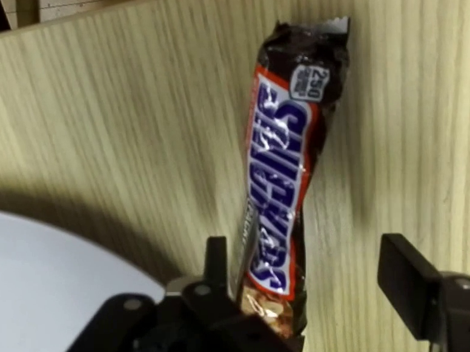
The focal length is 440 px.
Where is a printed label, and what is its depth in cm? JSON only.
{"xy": [283, 115], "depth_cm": 14.3}
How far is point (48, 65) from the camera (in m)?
0.166
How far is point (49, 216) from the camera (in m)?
0.192
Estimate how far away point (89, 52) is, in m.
0.164
